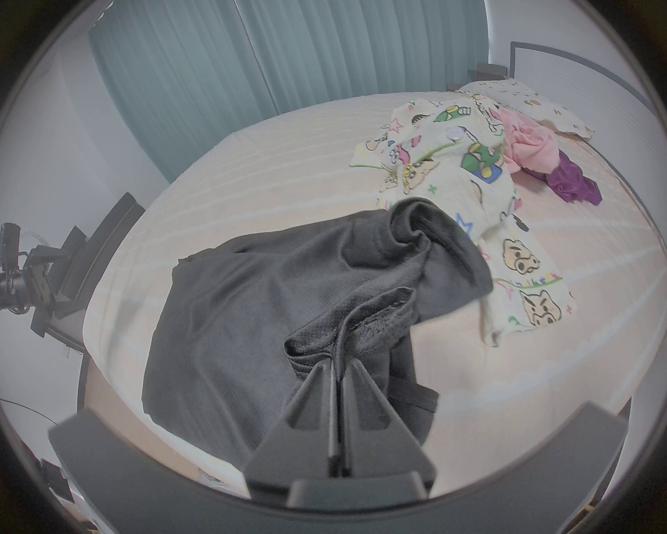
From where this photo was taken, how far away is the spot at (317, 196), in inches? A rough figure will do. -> 10 in from the camera.
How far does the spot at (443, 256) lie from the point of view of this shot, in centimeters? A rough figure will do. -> 10 cm or so.
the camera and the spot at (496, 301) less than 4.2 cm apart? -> no
